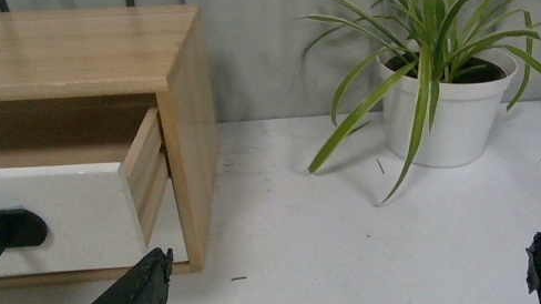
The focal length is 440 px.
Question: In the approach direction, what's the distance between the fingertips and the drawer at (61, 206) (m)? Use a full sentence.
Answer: The approach-axis offset between the TCP and the drawer at (61, 206) is 0.139 m.

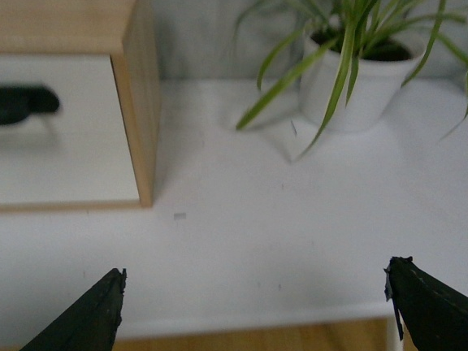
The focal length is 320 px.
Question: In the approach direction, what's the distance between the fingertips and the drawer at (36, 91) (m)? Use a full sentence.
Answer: The approach-axis offset between the TCP and the drawer at (36, 91) is 0.211 m.

